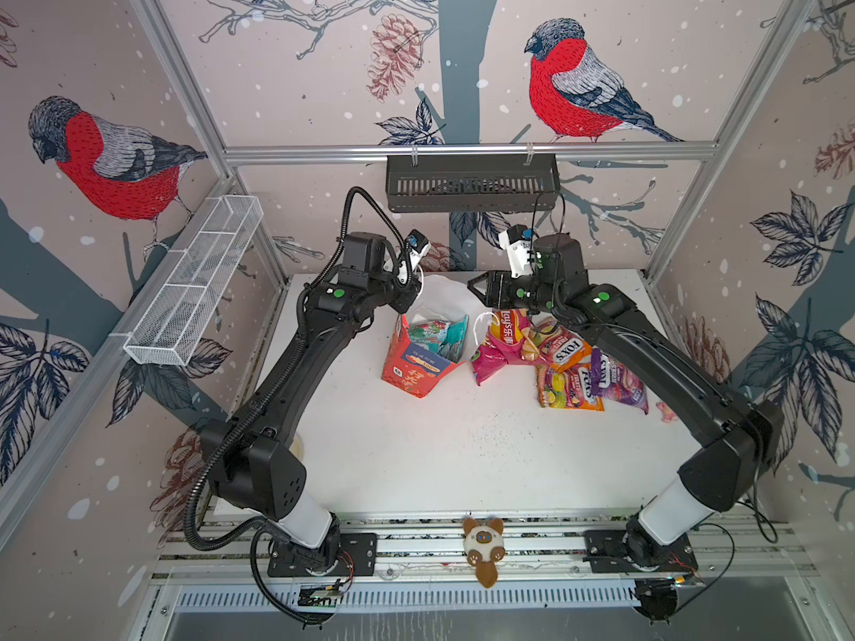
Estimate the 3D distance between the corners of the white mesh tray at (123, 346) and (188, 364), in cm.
9.7
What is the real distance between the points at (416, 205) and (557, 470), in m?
0.685
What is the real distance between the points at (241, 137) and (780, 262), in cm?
121.3
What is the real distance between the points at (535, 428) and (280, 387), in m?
0.636
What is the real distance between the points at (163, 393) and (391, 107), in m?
0.776
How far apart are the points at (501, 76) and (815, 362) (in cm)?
82.8
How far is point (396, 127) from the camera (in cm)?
93.0
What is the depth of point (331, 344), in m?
0.526
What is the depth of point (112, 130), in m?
0.670
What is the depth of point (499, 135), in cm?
94.8
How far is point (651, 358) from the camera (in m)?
0.495
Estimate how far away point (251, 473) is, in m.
0.429
